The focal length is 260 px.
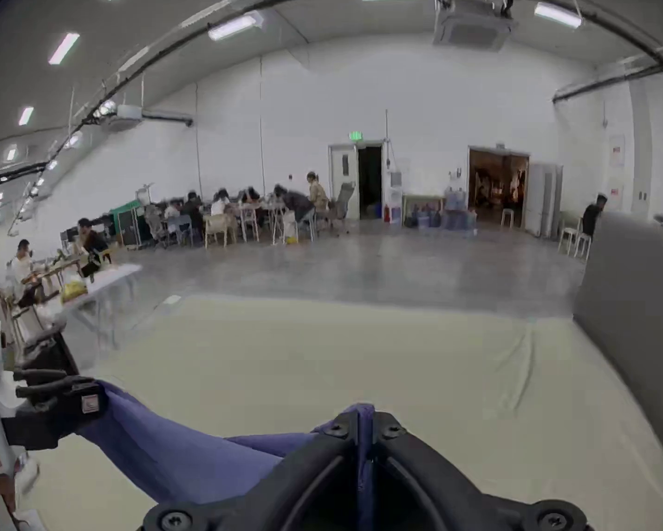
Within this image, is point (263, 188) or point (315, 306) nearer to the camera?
point (315, 306)

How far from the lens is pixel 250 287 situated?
293.9cm

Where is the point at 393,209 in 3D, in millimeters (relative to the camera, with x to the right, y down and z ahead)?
(1508, -1408, 6367)

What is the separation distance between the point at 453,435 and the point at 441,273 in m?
2.81

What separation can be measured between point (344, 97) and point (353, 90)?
0.29m

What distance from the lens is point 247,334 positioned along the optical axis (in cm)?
97.5

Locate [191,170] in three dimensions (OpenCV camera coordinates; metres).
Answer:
(-4.691, -3.240, 7.819)

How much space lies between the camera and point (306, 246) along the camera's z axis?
15.242ft

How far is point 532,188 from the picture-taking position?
16.108 feet

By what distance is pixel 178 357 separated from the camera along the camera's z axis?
2.775 ft

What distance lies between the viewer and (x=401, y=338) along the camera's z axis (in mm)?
864

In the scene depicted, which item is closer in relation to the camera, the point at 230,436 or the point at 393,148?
the point at 230,436

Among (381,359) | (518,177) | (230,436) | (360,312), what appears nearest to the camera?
(230,436)

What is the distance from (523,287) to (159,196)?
10896mm

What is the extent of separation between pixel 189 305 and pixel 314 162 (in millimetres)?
6204

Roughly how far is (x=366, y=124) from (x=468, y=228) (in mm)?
3591

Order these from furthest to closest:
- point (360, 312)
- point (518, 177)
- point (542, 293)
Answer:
point (518, 177) > point (542, 293) > point (360, 312)

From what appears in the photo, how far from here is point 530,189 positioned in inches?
197.10

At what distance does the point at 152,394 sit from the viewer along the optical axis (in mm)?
650

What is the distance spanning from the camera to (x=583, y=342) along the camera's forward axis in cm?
65.3

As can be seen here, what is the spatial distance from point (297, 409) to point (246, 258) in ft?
12.68

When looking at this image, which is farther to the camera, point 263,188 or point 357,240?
point 263,188

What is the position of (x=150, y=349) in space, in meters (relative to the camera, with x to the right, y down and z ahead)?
(-0.761, 0.314, 0.899)
